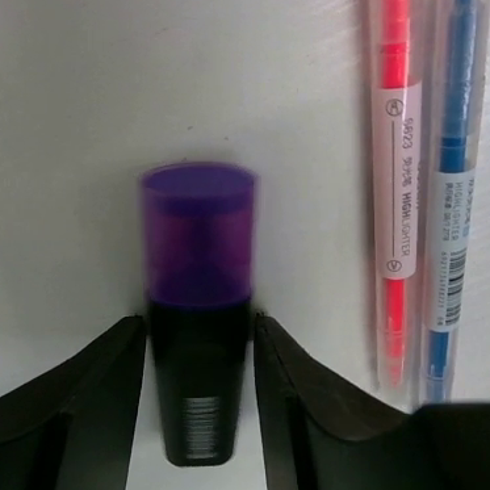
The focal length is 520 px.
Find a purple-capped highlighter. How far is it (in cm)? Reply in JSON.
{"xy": [196, 202], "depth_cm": 11.2}
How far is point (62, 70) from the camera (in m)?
0.109
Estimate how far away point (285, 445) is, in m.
0.080
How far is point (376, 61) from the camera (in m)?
0.106
